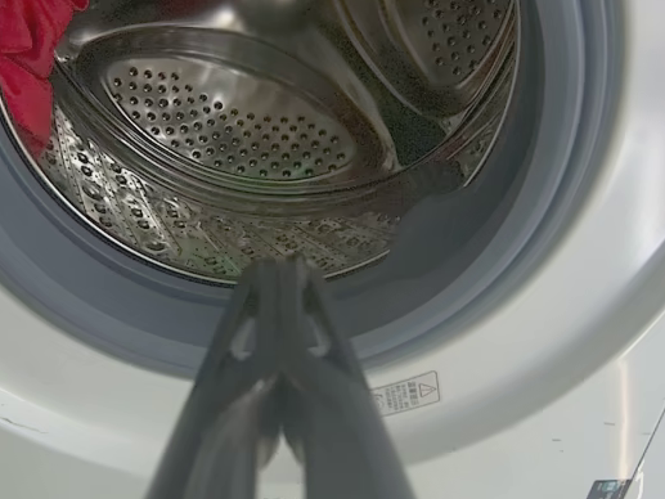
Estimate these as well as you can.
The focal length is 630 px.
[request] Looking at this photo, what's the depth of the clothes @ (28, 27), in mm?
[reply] 399 mm
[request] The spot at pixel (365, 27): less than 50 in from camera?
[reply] Yes
